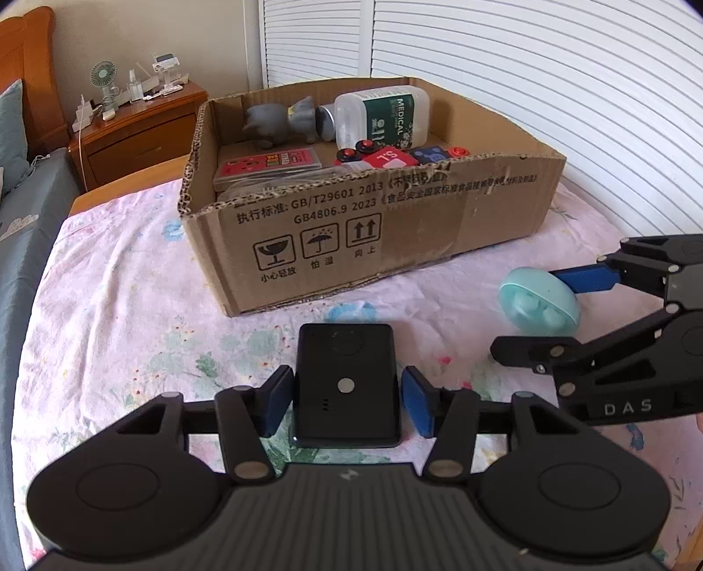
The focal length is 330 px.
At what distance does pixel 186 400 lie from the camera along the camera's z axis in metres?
0.150

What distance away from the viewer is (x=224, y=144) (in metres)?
0.326

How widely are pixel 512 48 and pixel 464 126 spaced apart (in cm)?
26.9

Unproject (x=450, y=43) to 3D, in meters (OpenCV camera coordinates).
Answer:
(0.181, -0.443, 0.460)

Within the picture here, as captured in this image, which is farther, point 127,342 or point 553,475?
point 127,342

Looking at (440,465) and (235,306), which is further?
(235,306)

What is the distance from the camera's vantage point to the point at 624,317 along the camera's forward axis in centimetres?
18.9

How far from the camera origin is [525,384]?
0.161m

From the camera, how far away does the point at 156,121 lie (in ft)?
2.557

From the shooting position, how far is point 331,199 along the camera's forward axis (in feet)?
0.498

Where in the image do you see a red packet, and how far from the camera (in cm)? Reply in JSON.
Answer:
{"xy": [268, 164], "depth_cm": 25.5}

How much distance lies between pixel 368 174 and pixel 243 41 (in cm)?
142.7

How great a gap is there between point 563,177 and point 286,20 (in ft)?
3.441

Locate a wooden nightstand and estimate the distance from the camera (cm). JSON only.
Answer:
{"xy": [131, 130], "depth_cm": 74.3}

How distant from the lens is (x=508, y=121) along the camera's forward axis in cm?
23.3

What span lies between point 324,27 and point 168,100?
516 millimetres

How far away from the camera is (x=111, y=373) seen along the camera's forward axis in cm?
15.6

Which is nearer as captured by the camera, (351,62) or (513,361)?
(513,361)

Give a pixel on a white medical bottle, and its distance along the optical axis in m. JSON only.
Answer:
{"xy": [380, 116], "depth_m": 0.260}

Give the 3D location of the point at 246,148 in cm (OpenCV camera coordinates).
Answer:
(-11.2, -14.7, 31.8)

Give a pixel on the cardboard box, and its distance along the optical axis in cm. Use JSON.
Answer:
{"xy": [396, 232], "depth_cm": 18.5}
